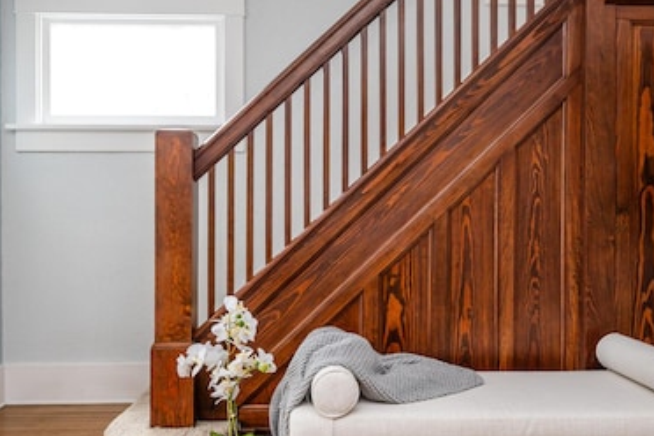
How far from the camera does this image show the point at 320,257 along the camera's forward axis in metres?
2.52

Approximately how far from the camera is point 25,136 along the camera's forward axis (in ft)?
11.8

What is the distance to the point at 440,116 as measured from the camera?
2541mm

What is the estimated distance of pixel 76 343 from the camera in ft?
11.8

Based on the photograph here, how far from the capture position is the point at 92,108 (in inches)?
145

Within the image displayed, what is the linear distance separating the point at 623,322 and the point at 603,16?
120 centimetres

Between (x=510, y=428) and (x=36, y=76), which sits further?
(x=36, y=76)

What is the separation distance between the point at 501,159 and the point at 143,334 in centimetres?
218

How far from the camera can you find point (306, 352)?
7.05ft

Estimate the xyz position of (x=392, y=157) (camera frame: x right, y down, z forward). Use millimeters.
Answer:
(261, -236, 2525)

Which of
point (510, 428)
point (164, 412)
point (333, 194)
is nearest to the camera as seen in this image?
point (510, 428)

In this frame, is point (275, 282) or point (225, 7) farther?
point (225, 7)

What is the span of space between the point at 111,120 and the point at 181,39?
1.92 ft

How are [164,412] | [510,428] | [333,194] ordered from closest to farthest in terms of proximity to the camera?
[510,428]
[164,412]
[333,194]

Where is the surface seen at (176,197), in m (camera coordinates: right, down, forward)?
(-0.55, -0.07, 2.44)

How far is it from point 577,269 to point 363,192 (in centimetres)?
89

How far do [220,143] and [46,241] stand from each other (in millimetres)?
1647

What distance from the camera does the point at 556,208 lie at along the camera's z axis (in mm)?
2495

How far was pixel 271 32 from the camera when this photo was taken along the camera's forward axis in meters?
3.55

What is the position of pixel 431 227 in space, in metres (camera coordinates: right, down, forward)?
(0.41, 0.04, 2.50)

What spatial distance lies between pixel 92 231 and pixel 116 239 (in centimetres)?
14

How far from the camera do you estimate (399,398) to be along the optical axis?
195 cm
